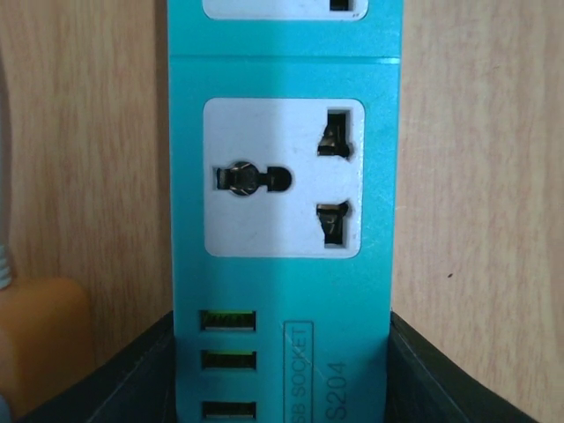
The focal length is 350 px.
Q1. Find a white socket and give the pixel. Format: JSON
A1. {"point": [282, 176]}

Q2. Give the depth of the surface at (x=24, y=319) relative to the camera. Report lengths in mm. A rough figure will do. Format: JSON
A2. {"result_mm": 84}

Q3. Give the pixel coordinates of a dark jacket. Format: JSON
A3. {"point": null}

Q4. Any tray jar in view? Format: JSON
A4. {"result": false}

